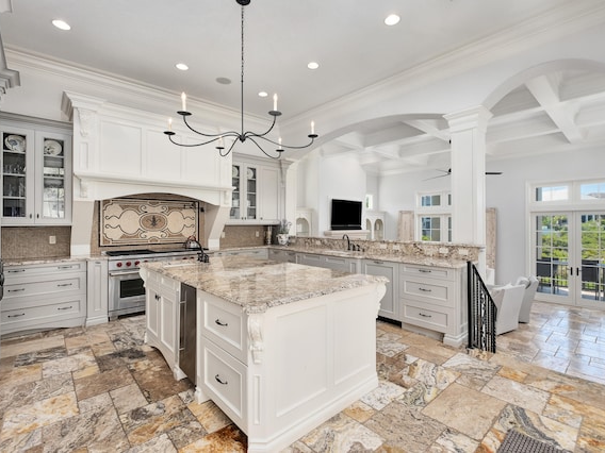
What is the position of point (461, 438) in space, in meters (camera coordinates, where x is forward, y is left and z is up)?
(1.86, -0.96, -1.27)

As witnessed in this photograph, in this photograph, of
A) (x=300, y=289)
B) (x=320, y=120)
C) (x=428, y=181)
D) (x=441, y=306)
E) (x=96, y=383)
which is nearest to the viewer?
(x=300, y=289)

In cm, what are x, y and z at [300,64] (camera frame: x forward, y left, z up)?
(385, 2, 201)

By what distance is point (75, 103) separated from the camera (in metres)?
3.76

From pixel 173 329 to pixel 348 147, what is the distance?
556cm

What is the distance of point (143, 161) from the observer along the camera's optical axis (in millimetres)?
4309

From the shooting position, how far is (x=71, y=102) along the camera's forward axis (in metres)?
3.76

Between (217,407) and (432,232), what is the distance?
7914 mm

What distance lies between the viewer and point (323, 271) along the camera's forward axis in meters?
2.61

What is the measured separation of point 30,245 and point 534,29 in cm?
617

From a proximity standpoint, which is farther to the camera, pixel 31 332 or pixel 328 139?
pixel 328 139

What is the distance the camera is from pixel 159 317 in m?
2.93

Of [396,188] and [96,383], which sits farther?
[396,188]

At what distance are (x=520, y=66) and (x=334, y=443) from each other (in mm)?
3802

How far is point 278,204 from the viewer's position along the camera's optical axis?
629 centimetres

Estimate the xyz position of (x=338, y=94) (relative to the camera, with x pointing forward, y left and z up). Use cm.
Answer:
(468, -54, 199)

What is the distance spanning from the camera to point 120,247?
467 centimetres

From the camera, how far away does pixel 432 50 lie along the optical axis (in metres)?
3.50

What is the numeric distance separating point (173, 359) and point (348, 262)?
256 cm

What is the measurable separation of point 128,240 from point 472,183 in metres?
4.77

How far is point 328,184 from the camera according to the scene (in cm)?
782

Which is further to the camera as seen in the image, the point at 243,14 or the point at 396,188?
the point at 396,188

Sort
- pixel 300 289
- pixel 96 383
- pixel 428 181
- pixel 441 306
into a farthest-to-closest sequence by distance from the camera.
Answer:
pixel 428 181 > pixel 441 306 > pixel 96 383 > pixel 300 289
